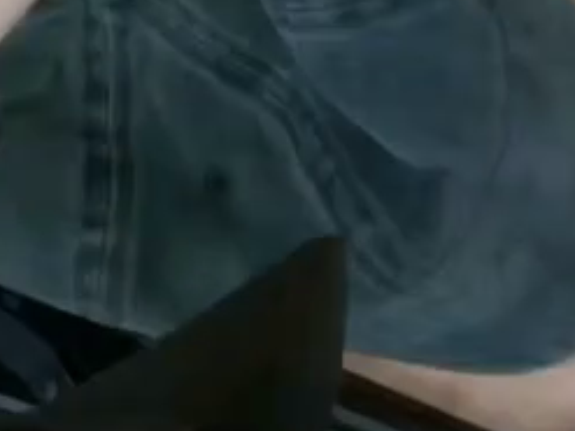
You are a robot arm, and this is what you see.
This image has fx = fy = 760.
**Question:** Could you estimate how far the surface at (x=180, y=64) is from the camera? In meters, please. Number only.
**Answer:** 0.226

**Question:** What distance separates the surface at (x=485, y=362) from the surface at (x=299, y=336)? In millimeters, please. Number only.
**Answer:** 224

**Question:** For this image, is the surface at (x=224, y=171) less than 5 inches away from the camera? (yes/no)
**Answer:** No

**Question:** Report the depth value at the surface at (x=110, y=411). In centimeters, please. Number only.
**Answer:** 6.6

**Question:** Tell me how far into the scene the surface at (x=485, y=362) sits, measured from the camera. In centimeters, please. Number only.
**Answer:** 29.1

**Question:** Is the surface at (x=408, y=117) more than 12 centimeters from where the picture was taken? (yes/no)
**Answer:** Yes

